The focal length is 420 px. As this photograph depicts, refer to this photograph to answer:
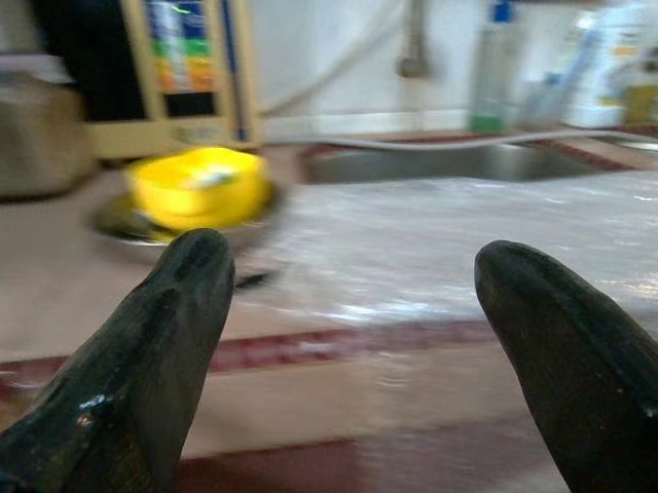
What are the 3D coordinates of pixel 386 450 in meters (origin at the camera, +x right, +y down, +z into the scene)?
(0.034, 0.133, 0.266)

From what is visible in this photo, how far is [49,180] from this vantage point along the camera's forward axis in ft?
1.467

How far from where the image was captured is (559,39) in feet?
2.352

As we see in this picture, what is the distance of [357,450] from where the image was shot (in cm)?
26.5

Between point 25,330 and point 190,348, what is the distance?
24.3cm

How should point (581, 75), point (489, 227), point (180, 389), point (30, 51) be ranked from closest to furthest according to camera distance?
1. point (180, 389)
2. point (489, 227)
3. point (30, 51)
4. point (581, 75)

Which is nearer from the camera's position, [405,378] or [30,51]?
[405,378]

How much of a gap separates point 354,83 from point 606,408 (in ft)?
2.334

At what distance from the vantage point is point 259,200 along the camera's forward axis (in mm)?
357

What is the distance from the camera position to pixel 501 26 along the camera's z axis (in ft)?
2.138

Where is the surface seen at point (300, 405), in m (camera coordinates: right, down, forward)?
(-0.019, 0.095, 0.244)

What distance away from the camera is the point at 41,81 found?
0.429 metres

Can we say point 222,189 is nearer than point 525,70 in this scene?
Yes

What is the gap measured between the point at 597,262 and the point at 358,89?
54.2 centimetres

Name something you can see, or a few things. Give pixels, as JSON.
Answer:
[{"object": "yellow lid", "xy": [198, 185]}]

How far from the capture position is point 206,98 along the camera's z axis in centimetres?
53.0

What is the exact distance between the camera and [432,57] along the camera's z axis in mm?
709

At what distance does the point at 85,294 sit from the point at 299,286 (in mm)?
152
